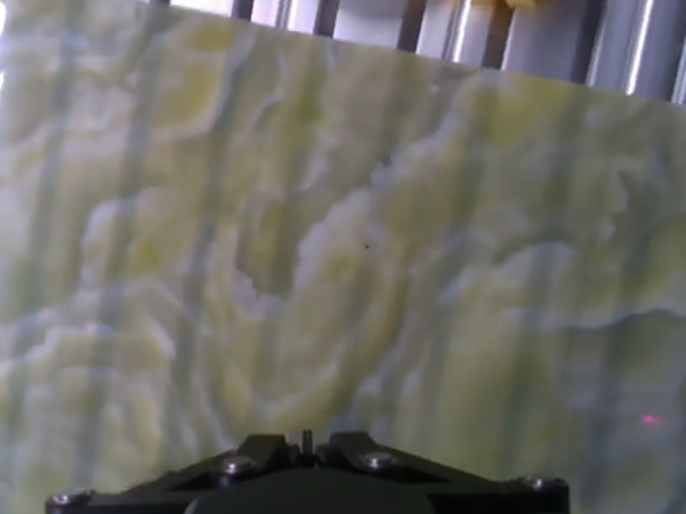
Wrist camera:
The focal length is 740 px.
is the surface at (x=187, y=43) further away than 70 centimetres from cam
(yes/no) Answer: no
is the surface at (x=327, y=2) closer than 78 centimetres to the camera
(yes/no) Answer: yes
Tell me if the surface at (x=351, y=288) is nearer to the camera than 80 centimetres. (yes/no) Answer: yes
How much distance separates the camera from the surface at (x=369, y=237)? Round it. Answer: Roughly 35 centimetres.
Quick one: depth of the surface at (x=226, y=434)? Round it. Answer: I'd estimate 36 centimetres.
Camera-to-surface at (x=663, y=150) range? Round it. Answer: The surface at (x=663, y=150) sits about 34 centimetres away.
